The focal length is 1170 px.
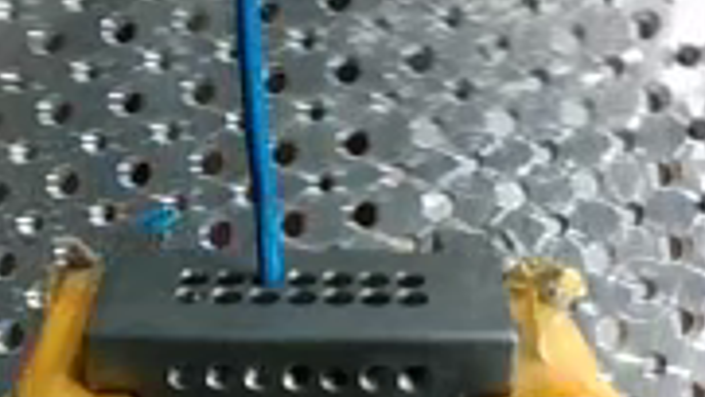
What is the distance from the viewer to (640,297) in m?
0.321

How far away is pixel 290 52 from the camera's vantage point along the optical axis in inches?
12.85

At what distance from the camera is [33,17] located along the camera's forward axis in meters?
0.329

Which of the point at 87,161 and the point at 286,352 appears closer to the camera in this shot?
the point at 286,352

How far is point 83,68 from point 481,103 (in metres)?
0.111

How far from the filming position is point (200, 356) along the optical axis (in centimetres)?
11.7

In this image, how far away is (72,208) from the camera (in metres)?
0.318

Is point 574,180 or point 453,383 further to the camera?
point 574,180

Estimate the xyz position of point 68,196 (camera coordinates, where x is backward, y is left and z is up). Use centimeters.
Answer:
(-31.9, 7.8, 0.1)

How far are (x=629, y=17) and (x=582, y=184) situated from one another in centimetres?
4.9

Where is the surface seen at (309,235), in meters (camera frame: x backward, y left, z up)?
(-0.318, 0.012, -0.010)

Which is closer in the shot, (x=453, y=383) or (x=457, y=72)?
(x=453, y=383)

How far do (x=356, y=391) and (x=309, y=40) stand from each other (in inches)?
8.76

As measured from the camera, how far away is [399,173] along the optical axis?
32.0cm

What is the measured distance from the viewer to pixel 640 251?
31.8 centimetres

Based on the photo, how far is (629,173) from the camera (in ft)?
1.053

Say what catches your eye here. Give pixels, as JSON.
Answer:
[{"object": "blue cable", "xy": [259, 48]}, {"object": "dark grey connector", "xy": [301, 313]}]

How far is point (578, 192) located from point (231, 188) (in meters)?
0.094
